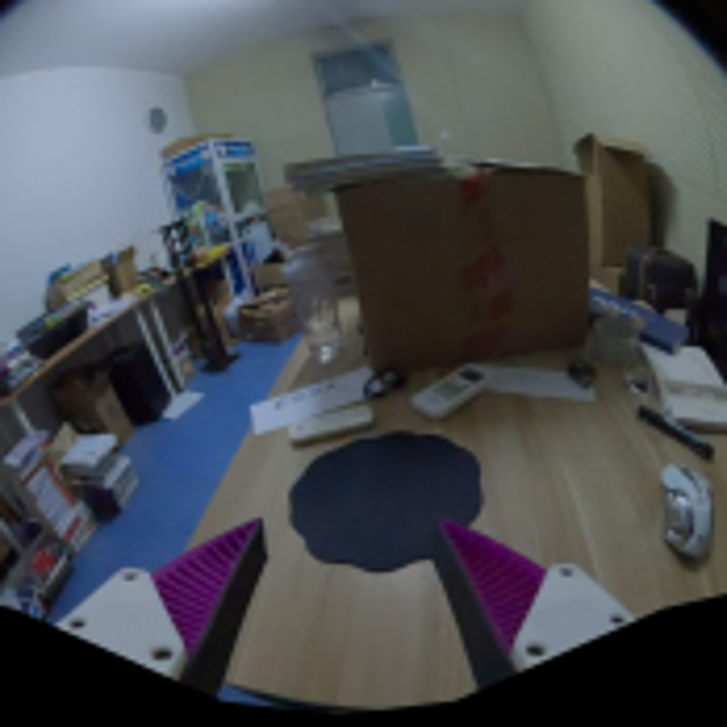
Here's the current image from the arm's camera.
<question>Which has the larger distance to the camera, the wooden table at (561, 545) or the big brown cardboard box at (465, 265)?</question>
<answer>That would be the big brown cardboard box.</answer>
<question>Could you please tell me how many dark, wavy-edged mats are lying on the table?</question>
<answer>Just one</answer>
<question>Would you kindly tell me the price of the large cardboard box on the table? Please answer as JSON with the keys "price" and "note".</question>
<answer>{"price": null, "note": "The price can't be told from the photo."}</answer>
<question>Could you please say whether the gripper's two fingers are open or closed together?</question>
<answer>The gripper's two fingers are open, with a gap between them.</answer>
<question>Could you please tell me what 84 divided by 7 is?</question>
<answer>12</answer>
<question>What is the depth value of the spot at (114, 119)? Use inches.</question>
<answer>Depth: 82.4 in.</answer>
